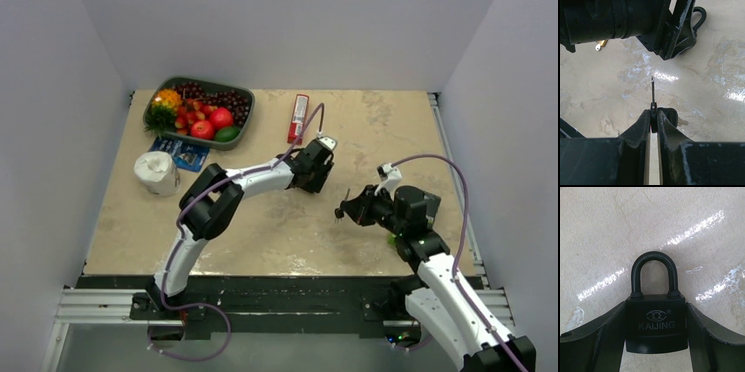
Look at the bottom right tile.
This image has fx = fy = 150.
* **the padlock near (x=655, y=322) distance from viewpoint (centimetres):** 13
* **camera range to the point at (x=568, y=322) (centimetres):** 17
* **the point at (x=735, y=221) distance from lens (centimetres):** 13
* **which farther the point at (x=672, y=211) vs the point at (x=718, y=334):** point at (x=672, y=211)
